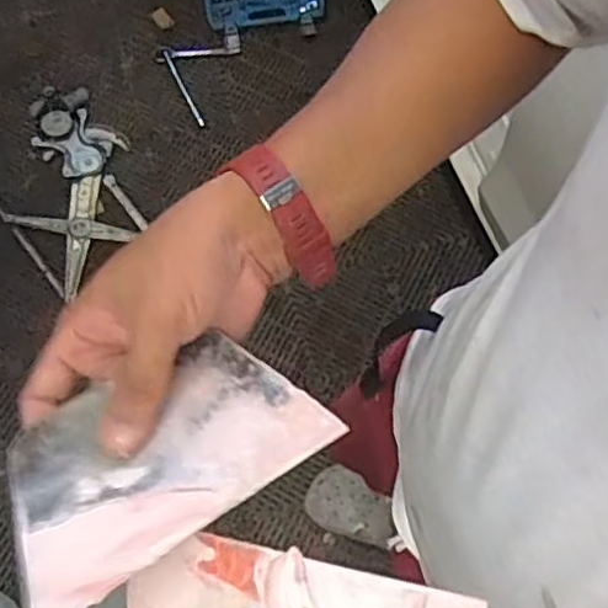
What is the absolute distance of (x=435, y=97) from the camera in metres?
0.393

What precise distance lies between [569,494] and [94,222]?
1.340 m

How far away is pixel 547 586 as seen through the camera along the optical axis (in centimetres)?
35.6

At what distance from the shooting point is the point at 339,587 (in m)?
0.318

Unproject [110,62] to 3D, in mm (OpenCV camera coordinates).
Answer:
(-442, -552, 1627)

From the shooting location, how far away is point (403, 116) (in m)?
0.389

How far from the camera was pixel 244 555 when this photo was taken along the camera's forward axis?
1.070 ft

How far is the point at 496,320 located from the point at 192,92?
136.6 cm

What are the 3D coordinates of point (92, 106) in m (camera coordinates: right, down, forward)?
(-0.465, -0.436, 1.582)

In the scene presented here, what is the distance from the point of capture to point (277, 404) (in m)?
0.355

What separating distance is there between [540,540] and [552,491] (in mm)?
27

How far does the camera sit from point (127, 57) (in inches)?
64.18

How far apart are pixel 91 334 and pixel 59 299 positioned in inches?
48.48

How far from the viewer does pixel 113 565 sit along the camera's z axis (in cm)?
31.0

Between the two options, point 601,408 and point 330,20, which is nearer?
point 601,408

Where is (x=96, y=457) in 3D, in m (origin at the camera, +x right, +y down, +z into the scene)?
(-0.095, 0.068, 0.347)

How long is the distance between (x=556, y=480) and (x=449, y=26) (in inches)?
8.88

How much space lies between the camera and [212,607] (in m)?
0.328

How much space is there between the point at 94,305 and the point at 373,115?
17.2 cm
